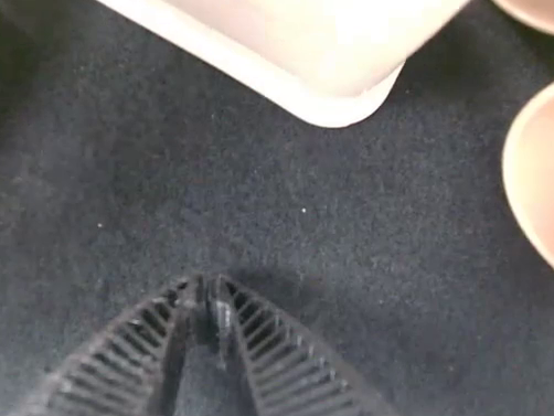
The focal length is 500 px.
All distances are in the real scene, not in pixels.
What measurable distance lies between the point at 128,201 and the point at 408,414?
0.316 feet

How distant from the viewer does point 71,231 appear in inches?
5.37

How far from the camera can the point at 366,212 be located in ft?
0.477

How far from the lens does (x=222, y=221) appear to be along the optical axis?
5.55 inches

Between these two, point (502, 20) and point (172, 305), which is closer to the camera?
point (172, 305)

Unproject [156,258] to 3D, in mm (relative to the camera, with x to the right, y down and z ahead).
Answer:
(-34, 14, 138)

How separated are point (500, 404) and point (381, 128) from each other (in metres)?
0.083

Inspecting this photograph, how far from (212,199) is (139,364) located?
5.7 centimetres

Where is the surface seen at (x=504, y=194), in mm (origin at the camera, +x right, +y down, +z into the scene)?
(65, -4, 150)

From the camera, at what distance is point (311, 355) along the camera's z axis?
0.330 feet

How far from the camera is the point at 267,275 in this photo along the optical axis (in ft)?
0.460

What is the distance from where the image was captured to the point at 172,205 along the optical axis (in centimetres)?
14.0

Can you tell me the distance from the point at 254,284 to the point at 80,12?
0.097 meters

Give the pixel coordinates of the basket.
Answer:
(258, 12)

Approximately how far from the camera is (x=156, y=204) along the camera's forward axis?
0.458 ft

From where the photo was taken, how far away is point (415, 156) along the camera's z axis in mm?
149
